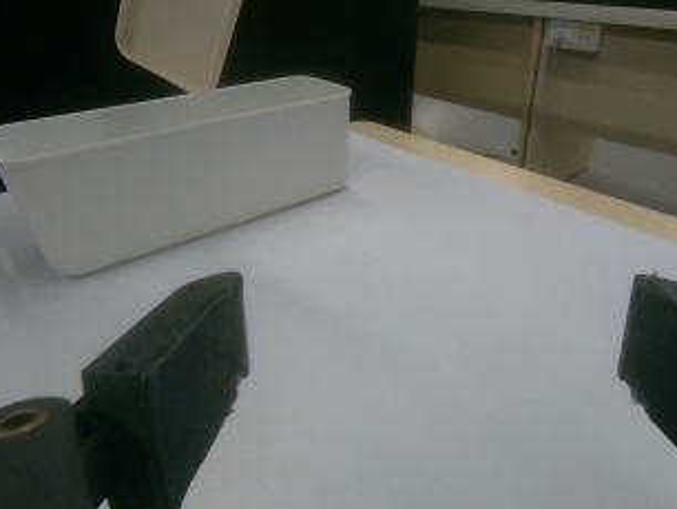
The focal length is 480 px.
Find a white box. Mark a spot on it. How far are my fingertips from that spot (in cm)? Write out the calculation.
Where the fingertips would meet: at (426, 293), depth ~ 11.2 cm
White box: at (169, 167), depth ~ 35.4 cm
Forward = object depth - fingertip depth = 35.4 - 11.2 = 24.2 cm
Right of the fingertips ~ -17.1 cm
Down from the fingertips ~ -7.9 cm
Distance = sqrt(forward**2 + right**2 + down**2) = sqrt(24.2**2 + (-17.1)**2 + (-7.9)**2) = 30.7 cm
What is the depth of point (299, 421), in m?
0.24
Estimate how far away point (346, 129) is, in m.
0.44
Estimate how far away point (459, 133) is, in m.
2.53
